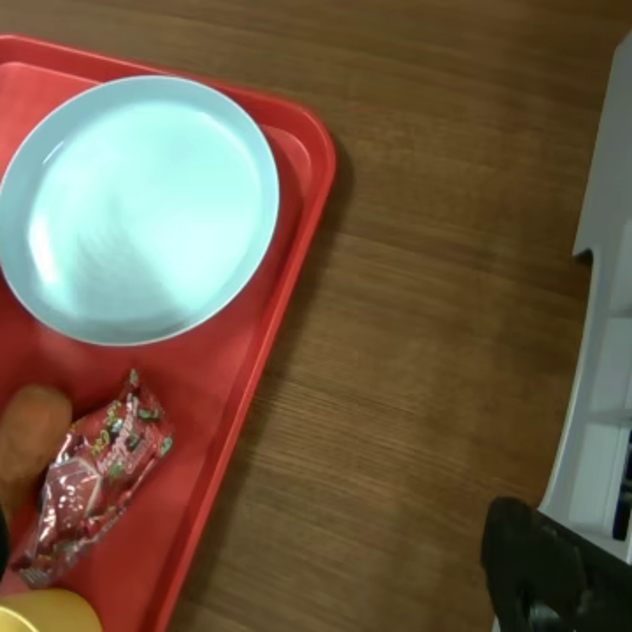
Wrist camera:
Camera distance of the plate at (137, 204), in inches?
14.9 in

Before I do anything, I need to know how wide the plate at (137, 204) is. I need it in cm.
18.5 cm

